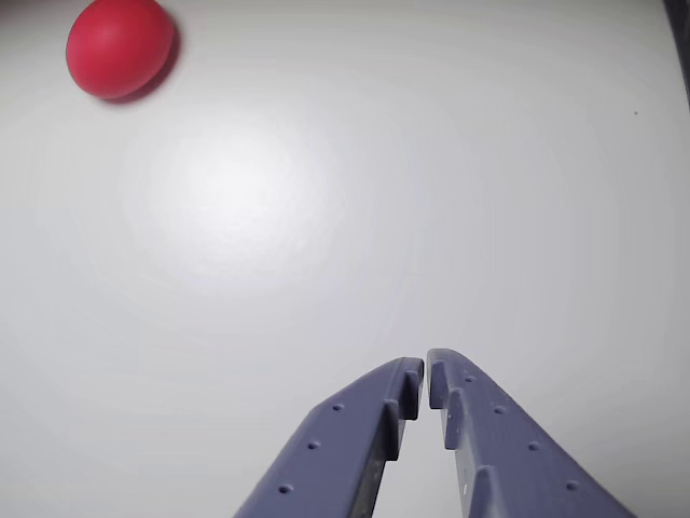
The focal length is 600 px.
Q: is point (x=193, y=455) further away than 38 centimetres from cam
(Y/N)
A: N
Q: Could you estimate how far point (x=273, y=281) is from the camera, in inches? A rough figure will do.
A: 12 inches from the camera.
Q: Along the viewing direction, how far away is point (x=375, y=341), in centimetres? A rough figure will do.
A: Its depth is about 30 centimetres.
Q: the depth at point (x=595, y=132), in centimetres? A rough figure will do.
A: Around 32 centimetres.
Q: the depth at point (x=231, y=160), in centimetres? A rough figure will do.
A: 31 centimetres from the camera.
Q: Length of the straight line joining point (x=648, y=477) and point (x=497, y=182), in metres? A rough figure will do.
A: Roughly 0.20 metres.
